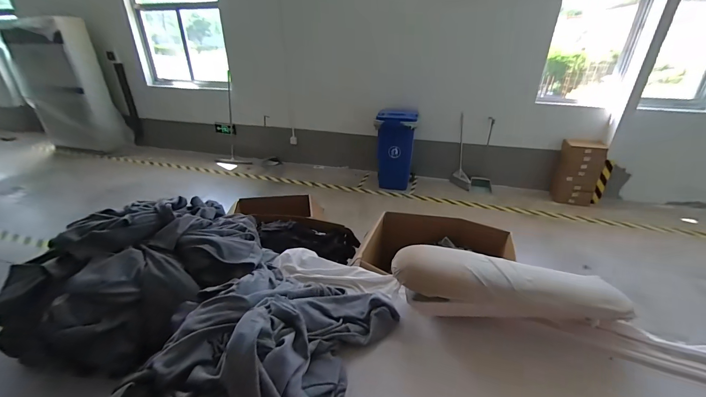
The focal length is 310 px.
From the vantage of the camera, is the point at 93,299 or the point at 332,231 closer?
the point at 93,299

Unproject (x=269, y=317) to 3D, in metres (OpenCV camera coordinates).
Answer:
(-0.191, 0.272, 0.706)

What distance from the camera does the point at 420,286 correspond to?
0.831 meters

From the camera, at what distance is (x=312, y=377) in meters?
0.684

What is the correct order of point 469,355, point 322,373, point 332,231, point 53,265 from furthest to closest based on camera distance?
1. point 332,231
2. point 53,265
3. point 469,355
4. point 322,373

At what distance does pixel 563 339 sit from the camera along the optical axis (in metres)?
0.832

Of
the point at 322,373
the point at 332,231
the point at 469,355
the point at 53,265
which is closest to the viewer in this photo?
the point at 322,373

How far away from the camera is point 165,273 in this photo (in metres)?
0.941

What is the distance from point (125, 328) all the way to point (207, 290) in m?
0.294

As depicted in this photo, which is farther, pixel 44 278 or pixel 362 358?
pixel 44 278

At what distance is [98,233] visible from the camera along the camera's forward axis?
3.140 ft

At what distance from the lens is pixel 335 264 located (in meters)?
1.122

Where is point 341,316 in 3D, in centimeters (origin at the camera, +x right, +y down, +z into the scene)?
(-3.2, 32.3, 84.9)

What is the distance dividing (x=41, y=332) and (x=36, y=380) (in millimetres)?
209

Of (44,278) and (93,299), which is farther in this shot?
(44,278)

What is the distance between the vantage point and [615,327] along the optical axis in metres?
0.831

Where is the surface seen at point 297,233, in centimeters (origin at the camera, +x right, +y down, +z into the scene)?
(-30.9, 19.6, 173.2)

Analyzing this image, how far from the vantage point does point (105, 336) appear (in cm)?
86.0

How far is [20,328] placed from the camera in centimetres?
84.9

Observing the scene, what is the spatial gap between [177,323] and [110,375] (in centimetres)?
36.8

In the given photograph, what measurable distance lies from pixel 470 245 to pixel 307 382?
3.832ft

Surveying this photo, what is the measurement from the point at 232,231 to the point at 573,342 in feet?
3.632

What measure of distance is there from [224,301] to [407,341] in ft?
1.600
